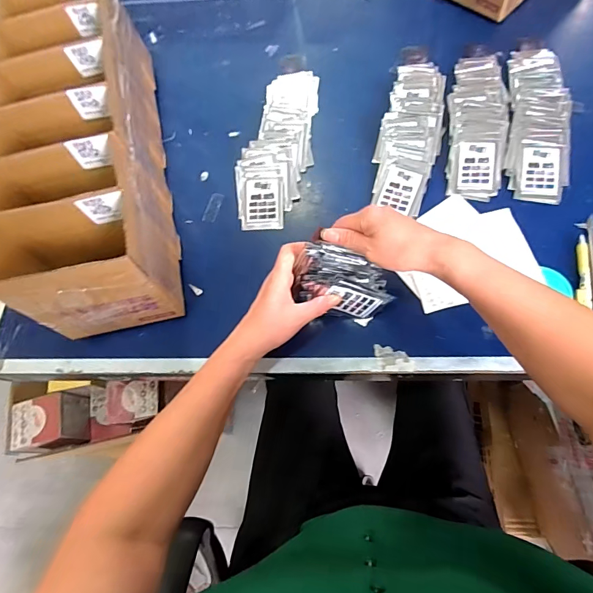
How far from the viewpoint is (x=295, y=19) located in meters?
0.776

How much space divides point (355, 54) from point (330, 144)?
0.218 metres

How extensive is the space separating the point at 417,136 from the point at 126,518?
1.929 feet

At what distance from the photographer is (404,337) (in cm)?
46.8

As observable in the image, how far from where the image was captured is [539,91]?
581mm

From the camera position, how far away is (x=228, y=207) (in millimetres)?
604

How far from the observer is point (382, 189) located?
55.8 centimetres

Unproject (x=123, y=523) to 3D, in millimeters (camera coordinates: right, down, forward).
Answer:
(-149, 199, 344)

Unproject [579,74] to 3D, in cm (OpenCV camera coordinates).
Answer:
(46.7, -36.5, 60.9)

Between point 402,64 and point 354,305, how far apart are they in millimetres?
471

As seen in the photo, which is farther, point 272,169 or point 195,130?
point 195,130

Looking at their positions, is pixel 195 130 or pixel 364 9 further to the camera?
pixel 364 9

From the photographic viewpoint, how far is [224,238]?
581mm

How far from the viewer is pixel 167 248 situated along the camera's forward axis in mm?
523

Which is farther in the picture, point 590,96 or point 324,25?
point 324,25

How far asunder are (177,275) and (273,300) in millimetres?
172

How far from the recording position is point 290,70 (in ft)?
2.325

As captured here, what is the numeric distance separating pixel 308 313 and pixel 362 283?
7.0 cm

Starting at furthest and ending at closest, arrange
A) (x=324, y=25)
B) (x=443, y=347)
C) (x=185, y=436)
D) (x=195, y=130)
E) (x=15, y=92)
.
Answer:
(x=324, y=25) > (x=195, y=130) > (x=15, y=92) > (x=443, y=347) > (x=185, y=436)

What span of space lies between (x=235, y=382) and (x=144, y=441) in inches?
3.96

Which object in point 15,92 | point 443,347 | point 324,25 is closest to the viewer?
point 443,347

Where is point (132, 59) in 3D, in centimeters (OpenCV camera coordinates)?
(-24.4, -35.8, 63.2)

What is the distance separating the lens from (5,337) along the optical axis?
0.568 m
